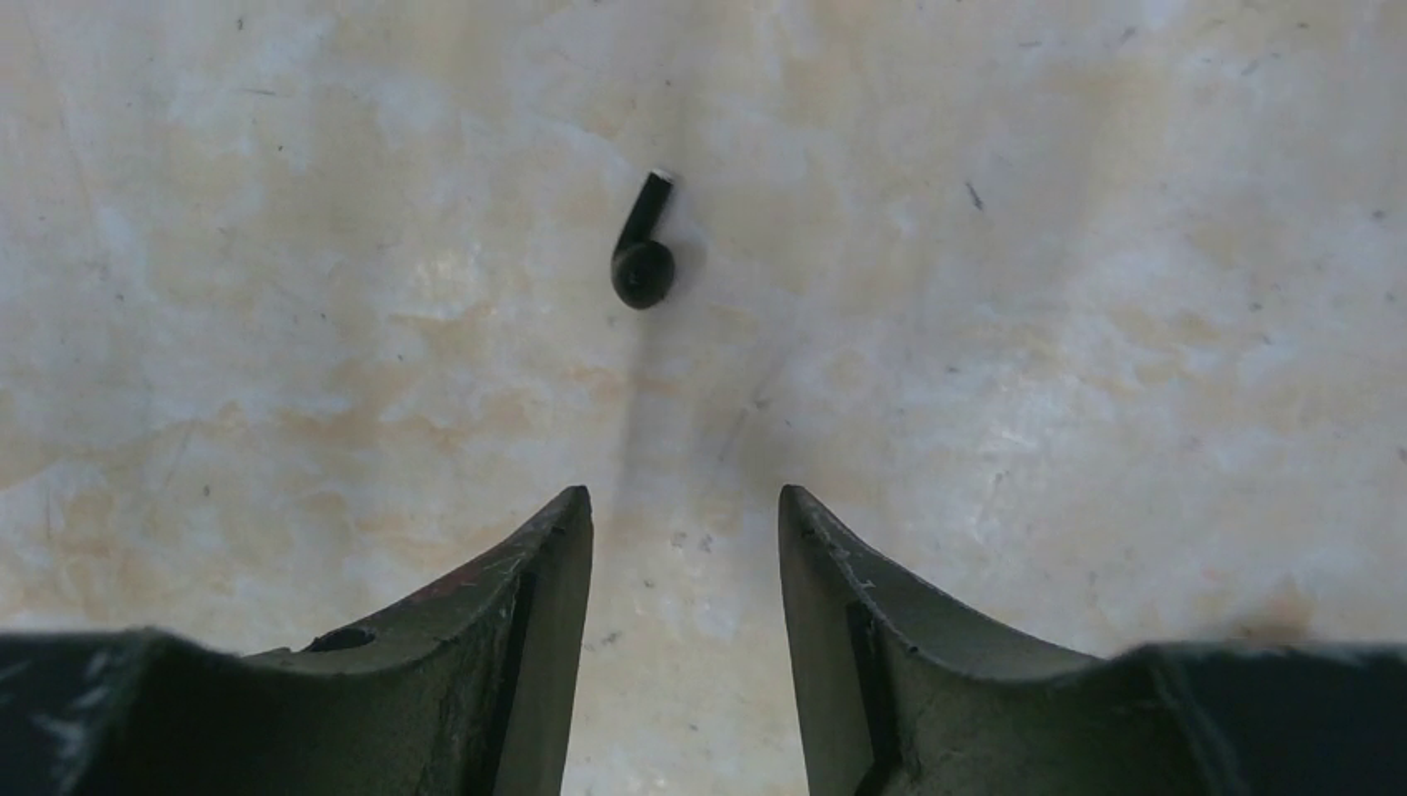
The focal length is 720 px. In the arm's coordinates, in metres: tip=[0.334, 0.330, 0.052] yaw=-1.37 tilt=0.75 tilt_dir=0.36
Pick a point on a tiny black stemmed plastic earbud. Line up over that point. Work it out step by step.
Tiny black stemmed plastic earbud: pixel (642, 257)
Spot straight below the gripper: (706, 467)
Offset right in the picture ≈ -0.015 m
Offset up in the picture ≈ 0.051 m
Picture right, in the arm's axes = (cos(yaw), sin(yaw)) = (cos(-1.37), sin(-1.37)) = (0.199, -0.980)
Picture up, in the arm's axes = (-sin(yaw), cos(yaw)) = (0.980, 0.199)
Move = offset right * picture right + offset up * picture up = -0.015 * (0.199, -0.980) + 0.051 * (0.980, 0.199) = (0.047, 0.025) m
Target = tip + move = (0.334, 0.330) + (0.047, 0.025) = (0.381, 0.355) m
Distance to move = sqrt(0.047^2 + 0.025^2) = 0.053 m
Lined up to begin with (within 0.02 m)? 0.053 >= 0.02, so no
